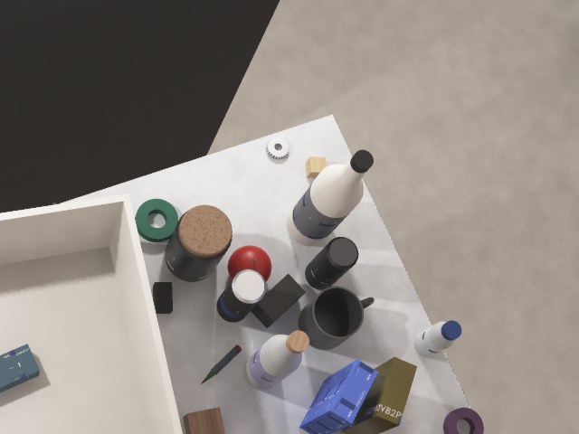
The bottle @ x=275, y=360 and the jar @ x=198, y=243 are 0.21 meters apart.
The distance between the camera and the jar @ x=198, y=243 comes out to 1.58 meters.
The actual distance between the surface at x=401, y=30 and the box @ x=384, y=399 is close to 1.77 meters.
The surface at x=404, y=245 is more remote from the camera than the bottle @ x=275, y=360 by 1.34 meters.
